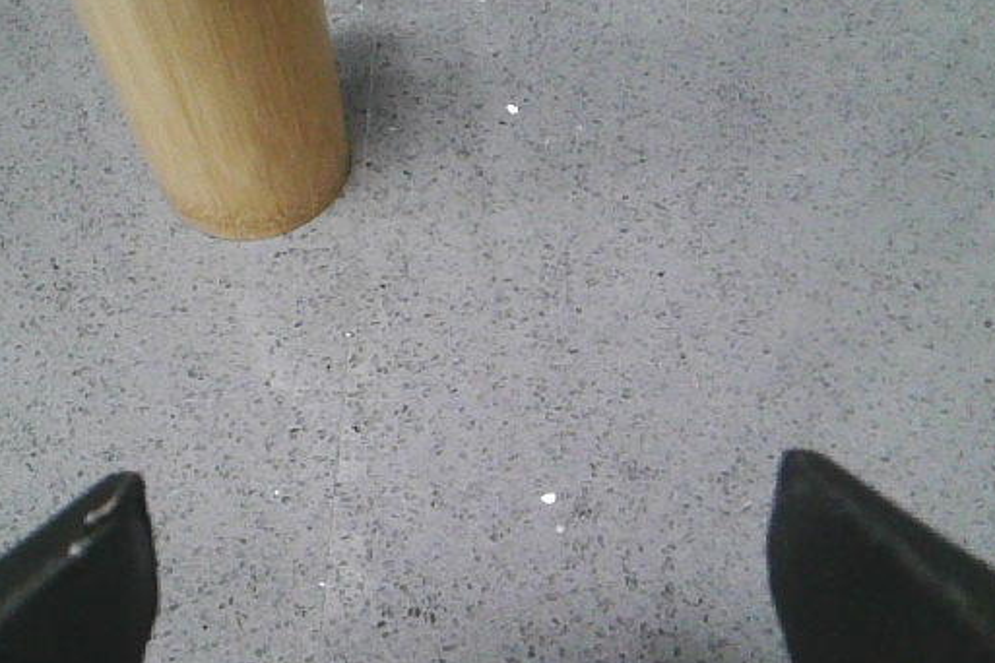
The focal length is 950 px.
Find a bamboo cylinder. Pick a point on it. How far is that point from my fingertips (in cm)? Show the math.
Where the fingertips would meet: pixel (479, 534), depth ≈ 11.7 cm
Bamboo cylinder: pixel (214, 43), depth ≈ 29.7 cm
Forward = object depth − fingertip depth = 29.7 − 11.7 = 18.0 cm
Right of the fingertips ≈ -7.8 cm
Down from the fingertips ≈ -10.3 cm
Distance = √(forward² + right² + down²) = √(18.0² + (-7.8)² + (-10.3)²) = 22.2 cm
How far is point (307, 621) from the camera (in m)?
0.299
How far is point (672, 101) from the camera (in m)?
0.423
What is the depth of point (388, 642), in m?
0.294
